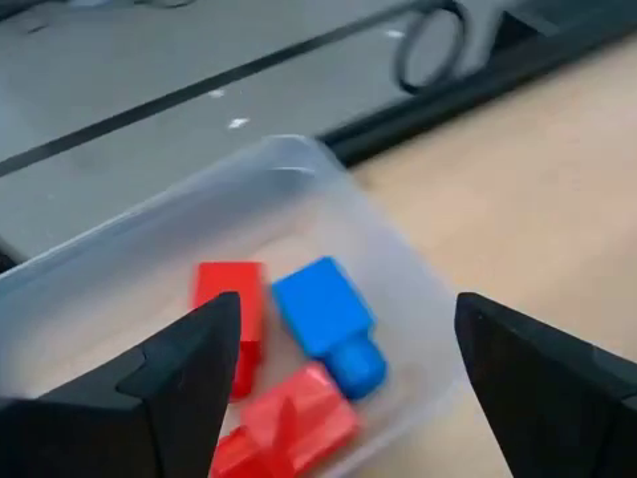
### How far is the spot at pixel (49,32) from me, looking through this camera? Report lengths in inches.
69.6 in

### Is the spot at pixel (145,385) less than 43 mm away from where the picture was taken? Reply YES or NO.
NO

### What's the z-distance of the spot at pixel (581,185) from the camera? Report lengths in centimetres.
25.3 cm

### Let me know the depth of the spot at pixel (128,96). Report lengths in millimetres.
1553 mm

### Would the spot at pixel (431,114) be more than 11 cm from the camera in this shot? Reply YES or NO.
YES

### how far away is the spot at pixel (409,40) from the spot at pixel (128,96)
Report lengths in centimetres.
100.6 cm

